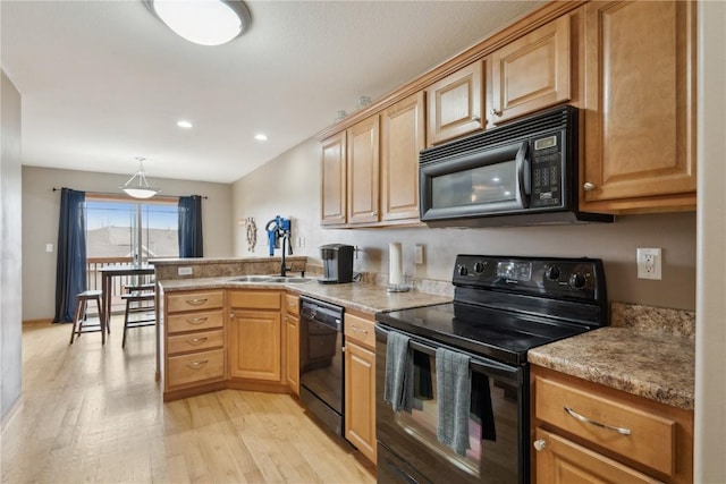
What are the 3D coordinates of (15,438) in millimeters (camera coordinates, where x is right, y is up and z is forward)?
(-2157, -1217, 2205)

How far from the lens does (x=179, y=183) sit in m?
6.62

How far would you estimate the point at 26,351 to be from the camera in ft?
13.0

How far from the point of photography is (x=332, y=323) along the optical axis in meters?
2.17

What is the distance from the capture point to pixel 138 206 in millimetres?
6309

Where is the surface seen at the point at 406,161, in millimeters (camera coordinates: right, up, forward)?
(263, 485, 2143)

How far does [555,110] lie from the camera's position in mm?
1342

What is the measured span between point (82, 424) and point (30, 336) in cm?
335

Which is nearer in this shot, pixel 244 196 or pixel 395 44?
pixel 395 44

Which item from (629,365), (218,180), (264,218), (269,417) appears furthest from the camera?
(218,180)

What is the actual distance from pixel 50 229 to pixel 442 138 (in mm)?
6430

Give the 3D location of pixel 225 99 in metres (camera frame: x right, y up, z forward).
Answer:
(-1.12, 1.17, 2.90)

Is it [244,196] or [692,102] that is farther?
[244,196]

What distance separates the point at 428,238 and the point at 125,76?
240 cm

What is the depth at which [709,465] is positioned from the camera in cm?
61

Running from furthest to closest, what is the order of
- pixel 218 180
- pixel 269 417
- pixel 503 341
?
pixel 218 180 → pixel 269 417 → pixel 503 341

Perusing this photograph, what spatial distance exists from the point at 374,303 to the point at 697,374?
1.47 metres

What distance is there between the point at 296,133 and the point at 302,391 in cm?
262

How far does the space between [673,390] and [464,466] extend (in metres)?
0.76

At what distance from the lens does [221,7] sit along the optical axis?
1677 millimetres

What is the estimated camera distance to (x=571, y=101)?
4.40ft

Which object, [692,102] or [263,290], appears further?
[263,290]

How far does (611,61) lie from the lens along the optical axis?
1.23 m
